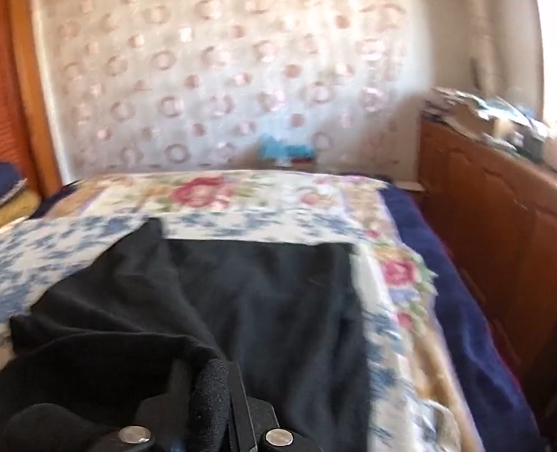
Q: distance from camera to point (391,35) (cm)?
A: 177.0cm
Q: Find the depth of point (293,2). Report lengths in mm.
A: 1710mm
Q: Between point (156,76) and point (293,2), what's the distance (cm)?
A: 95.0cm
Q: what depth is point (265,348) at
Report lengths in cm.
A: 21.4cm
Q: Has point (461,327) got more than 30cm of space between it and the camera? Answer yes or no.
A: yes
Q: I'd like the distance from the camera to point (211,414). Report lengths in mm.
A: 81mm
